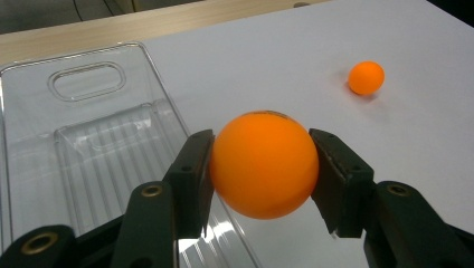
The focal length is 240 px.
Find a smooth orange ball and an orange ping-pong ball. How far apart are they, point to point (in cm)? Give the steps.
Smooth orange ball: at (366, 75), depth ≈ 28.3 cm
Orange ping-pong ball: at (264, 164), depth ≈ 6.6 cm
Offset in the image plane ≈ 16.3 cm
Depth offset = 28.3 - 6.6 = 21.7 cm
Distance = √(offset in the image plane² + depth offset²) = √(16.3² + 21.7²) = 27.1 cm
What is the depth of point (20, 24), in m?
1.058
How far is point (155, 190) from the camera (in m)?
0.068
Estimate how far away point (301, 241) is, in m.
0.197
